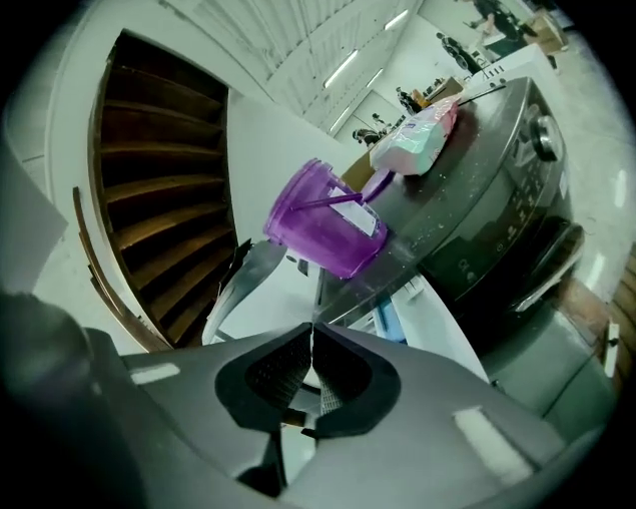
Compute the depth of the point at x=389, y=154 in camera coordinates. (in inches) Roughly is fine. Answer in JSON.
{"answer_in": 9}
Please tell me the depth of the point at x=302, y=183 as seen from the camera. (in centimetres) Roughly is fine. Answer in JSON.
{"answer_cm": 18}
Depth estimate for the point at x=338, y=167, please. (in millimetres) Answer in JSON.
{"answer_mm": 1405}
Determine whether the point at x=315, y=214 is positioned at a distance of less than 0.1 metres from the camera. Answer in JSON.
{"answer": false}
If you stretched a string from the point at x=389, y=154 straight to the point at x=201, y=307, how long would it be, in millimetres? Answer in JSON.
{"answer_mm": 1745}
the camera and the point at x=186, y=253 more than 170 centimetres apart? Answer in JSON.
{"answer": false}
